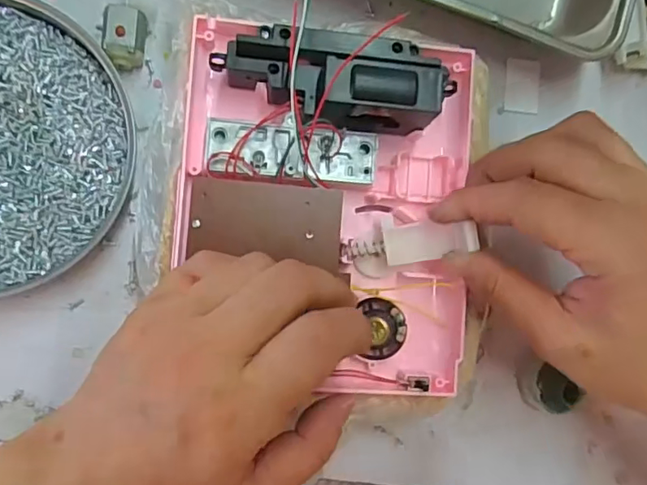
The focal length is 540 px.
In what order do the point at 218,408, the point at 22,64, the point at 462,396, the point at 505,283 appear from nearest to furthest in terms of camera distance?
the point at 218,408 < the point at 505,283 < the point at 22,64 < the point at 462,396

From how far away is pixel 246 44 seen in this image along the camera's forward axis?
9.13 inches

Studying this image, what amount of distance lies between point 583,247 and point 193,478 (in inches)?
6.13

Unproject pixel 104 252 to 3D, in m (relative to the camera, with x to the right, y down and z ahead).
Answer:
(-0.108, 0.005, 0.267)

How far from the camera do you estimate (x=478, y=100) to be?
26.1 cm

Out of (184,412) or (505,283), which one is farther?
(505,283)

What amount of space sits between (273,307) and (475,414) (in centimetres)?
15.8

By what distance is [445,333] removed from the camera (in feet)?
0.848

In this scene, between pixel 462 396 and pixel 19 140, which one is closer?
pixel 19 140

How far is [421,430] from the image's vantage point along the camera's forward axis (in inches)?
11.22

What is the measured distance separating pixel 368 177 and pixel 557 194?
8.5 cm

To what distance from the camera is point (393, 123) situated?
0.245m

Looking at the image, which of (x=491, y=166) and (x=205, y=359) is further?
(x=491, y=166)

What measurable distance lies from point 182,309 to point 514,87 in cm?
22.1

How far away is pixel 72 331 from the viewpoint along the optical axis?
0.866 ft

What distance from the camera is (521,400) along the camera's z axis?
0.294 meters

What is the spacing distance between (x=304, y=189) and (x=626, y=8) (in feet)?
0.622

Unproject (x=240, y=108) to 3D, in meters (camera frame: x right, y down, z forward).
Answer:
(-0.039, -0.063, 0.253)

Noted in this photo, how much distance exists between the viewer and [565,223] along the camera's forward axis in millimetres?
192

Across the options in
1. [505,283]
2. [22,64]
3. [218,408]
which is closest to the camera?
[218,408]

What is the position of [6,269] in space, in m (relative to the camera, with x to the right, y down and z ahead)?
(-0.144, 0.012, 0.245)

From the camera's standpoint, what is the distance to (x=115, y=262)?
0.876 ft

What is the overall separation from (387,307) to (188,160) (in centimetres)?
11.2
